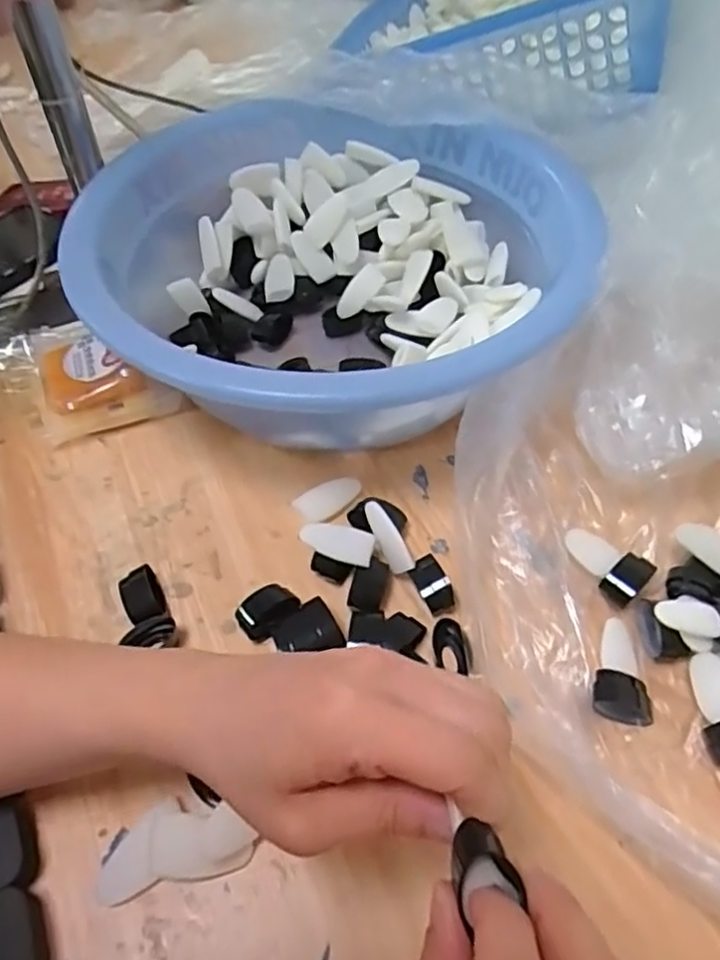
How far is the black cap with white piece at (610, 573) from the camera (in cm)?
38.5
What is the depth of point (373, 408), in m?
0.430
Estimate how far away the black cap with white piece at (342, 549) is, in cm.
38.9
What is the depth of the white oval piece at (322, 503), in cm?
42.9
